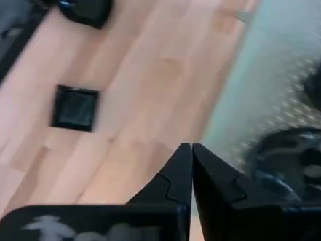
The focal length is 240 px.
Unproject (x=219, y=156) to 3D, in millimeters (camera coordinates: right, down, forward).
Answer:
(55, 33, 219)

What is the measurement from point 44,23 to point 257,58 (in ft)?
1.062

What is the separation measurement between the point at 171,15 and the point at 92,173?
281 millimetres

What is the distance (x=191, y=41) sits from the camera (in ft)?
1.281

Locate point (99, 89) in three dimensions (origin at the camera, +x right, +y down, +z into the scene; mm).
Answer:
(-93, -48, 371)

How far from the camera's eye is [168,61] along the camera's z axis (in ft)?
1.259

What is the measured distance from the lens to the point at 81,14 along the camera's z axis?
35.6cm

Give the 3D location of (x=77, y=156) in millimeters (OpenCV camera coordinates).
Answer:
(-122, 53, 356)

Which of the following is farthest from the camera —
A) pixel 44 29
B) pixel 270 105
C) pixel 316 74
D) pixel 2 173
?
pixel 44 29

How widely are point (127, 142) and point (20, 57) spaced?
20.6cm

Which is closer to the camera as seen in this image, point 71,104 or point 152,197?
point 152,197

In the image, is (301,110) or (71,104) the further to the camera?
(71,104)

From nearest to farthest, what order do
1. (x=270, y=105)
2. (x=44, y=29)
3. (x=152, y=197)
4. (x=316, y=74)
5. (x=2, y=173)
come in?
(x=152, y=197), (x=316, y=74), (x=270, y=105), (x=2, y=173), (x=44, y=29)

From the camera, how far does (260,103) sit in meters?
0.230

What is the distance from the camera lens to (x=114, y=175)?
35.7 centimetres

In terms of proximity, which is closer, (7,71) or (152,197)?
(152,197)

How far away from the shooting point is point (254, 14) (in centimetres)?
24.0

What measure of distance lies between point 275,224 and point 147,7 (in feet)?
1.341

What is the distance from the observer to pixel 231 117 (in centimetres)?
22.5

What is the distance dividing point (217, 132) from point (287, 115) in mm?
76

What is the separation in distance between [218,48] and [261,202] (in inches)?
14.52

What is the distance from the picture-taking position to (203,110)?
37.9 centimetres

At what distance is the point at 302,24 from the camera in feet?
0.800
